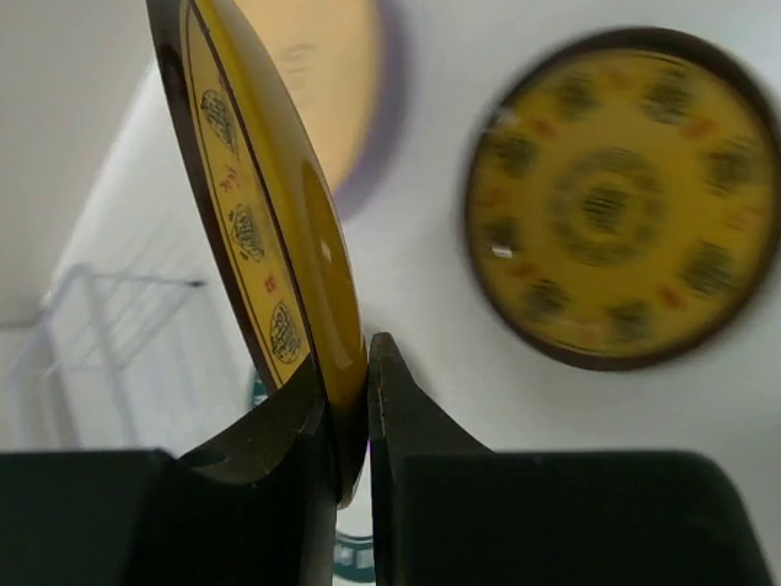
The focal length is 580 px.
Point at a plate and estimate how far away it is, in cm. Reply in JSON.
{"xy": [629, 176], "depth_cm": 25.7}
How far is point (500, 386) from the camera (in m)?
0.32
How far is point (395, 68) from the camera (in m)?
0.36
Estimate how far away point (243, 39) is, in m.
0.11
